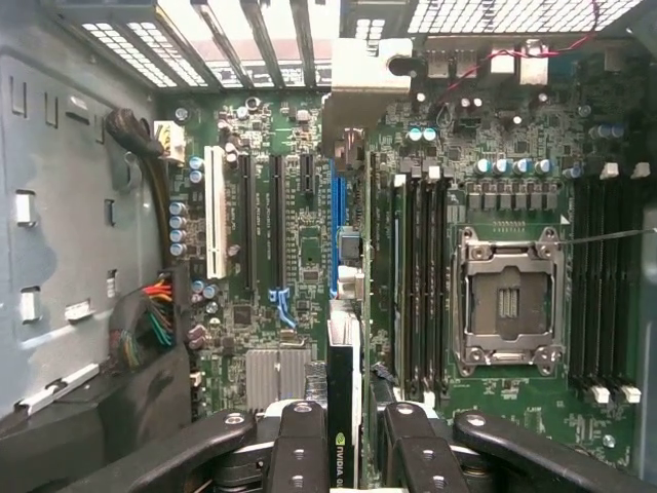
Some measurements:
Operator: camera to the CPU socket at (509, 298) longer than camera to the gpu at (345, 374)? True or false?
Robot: true
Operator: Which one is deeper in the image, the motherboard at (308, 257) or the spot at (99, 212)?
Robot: motherboard at (308, 257)
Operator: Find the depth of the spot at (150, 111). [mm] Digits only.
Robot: 262
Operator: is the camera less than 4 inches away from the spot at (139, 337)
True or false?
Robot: false
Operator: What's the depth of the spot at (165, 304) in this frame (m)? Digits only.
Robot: 0.255
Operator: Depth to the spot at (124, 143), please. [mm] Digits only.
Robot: 212
